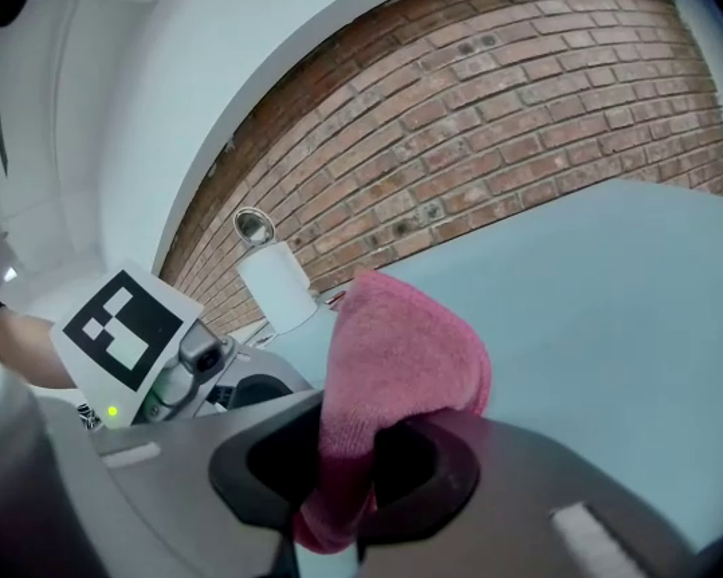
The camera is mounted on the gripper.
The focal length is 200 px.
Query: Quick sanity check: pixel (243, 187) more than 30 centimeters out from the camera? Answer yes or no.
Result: yes
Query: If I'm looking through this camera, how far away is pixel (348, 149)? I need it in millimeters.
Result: approx. 502 millimeters
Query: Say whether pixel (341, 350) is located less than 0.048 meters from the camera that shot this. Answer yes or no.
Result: no
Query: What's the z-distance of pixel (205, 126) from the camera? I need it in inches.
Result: approx. 17.5 inches
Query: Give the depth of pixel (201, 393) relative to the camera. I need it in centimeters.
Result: approx. 9.7 centimeters
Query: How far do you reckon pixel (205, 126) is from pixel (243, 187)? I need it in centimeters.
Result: approx. 25.7 centimeters
